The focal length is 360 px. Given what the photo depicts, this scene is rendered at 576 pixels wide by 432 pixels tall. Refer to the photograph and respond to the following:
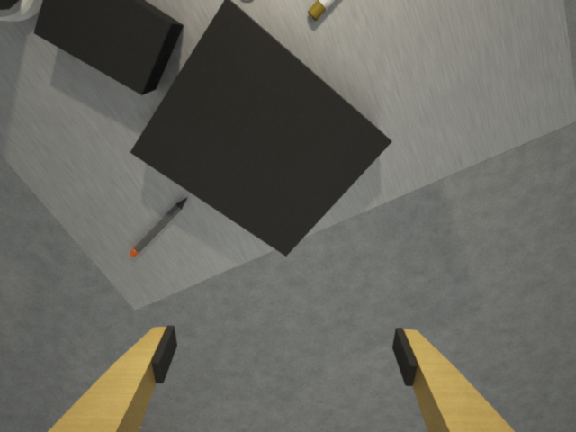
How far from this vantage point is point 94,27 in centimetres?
33.7

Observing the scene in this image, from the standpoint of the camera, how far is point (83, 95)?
0.408 m

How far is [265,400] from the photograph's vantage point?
193.5cm

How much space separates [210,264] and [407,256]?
121.8 centimetres

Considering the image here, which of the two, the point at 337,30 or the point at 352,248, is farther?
the point at 352,248

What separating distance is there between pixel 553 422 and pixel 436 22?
8.337 feet

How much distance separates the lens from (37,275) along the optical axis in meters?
1.568

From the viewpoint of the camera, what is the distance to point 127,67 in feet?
1.156

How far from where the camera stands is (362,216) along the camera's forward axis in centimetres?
146.5

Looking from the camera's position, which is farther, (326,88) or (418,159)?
(418,159)

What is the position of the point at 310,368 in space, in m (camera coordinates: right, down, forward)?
(0.116, 0.771, 1.837)

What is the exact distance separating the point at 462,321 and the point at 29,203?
1936 mm

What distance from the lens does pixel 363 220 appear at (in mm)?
1472

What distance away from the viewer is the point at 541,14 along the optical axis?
0.379 m

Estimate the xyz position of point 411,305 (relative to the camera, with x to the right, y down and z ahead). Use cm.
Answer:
(56.8, 41.1, 166.8)

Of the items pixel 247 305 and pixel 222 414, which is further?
pixel 222 414

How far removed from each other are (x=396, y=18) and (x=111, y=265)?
0.471m

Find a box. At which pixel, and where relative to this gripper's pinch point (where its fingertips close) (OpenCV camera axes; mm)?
[257,133], offset (-30, -124, 244)

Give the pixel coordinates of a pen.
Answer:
(157, 228)
